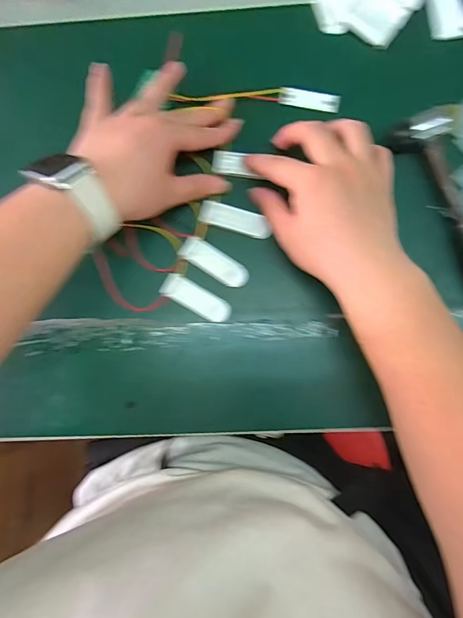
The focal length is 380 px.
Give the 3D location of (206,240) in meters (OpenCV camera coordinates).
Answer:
(-0.023, -0.061, 0.342)

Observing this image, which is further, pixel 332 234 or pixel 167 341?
pixel 167 341

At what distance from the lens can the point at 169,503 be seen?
287mm

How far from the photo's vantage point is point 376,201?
11.32 inches

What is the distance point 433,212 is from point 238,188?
6.83 inches

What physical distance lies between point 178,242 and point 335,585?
29.1cm

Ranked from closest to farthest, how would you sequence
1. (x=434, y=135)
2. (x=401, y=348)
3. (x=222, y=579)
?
(x=222, y=579)
(x=401, y=348)
(x=434, y=135)

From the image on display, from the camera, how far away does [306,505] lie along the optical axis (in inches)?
12.02

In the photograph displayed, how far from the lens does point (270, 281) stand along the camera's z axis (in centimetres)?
34.4

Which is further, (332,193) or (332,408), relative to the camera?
(332,408)

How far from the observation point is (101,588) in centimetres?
19.9

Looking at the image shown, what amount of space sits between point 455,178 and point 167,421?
332 millimetres

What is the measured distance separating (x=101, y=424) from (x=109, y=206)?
0.184m

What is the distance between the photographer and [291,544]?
27.0 cm

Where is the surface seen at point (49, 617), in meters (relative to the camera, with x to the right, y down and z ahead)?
(-0.088, 0.150, 0.186)

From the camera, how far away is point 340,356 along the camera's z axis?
32.8 cm

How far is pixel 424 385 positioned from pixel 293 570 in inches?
5.97

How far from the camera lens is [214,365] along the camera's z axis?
339 mm

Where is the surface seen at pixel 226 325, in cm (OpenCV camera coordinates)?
(-0.4, 1.5, 33.8)

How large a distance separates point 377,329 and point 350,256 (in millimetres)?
55

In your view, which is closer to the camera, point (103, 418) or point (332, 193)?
point (332, 193)

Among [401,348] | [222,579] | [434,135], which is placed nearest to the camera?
[222,579]

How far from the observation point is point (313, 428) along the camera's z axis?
1.094 ft
